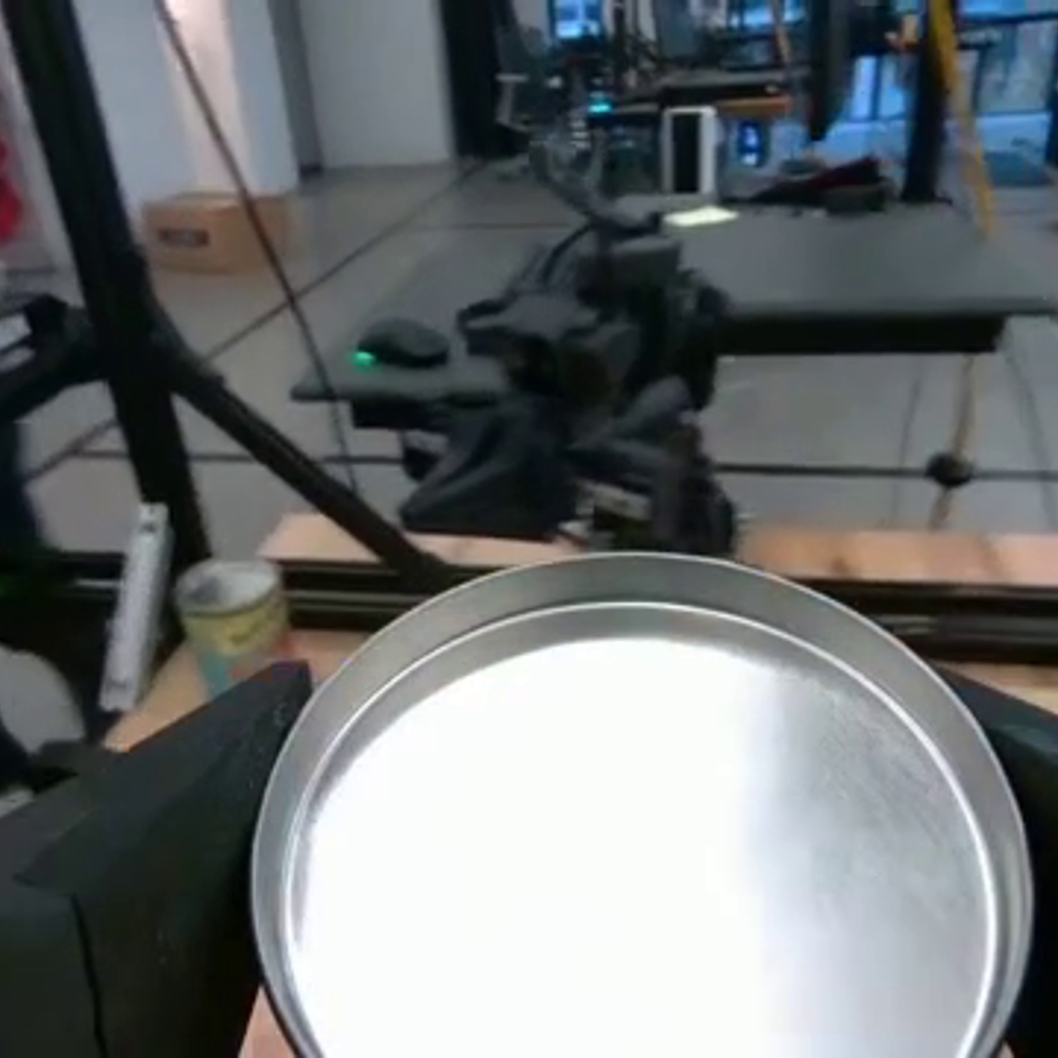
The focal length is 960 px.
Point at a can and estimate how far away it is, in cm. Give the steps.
Location: (230, 601)
Edges: (185, 636), (285, 602)
Size in pixels = √((285 − 185)² + (636 − 602)²) = 106 px
True size ≈ 6.7 cm
Depth = focal length × true size / size in pixels = 960 × 6.7 / 106 = 60.7 cm
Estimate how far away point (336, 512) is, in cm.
69.2
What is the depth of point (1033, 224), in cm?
482.5
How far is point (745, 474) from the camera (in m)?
2.740
